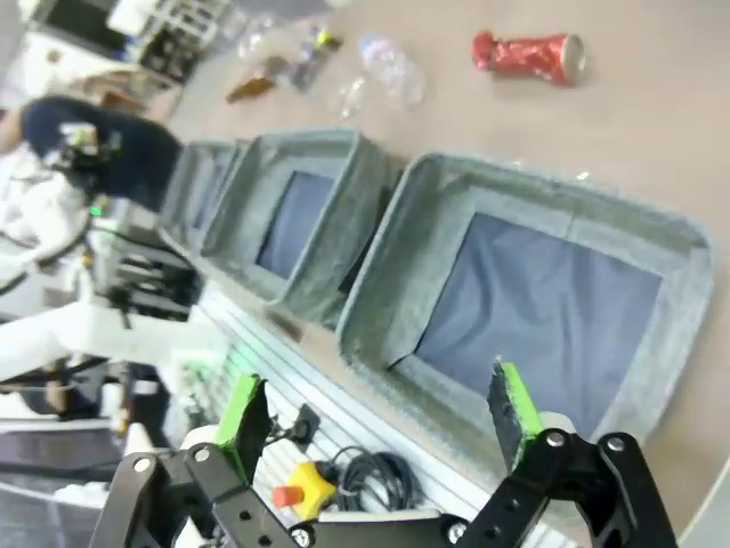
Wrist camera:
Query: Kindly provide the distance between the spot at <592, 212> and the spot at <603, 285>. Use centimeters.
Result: 6.3
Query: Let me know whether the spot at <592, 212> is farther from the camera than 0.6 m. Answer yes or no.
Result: No
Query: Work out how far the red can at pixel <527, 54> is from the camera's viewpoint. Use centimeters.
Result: 36.2
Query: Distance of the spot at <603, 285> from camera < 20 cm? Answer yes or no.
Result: No
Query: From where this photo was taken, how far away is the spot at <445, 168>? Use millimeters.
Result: 388
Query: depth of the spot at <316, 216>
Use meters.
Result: 0.598
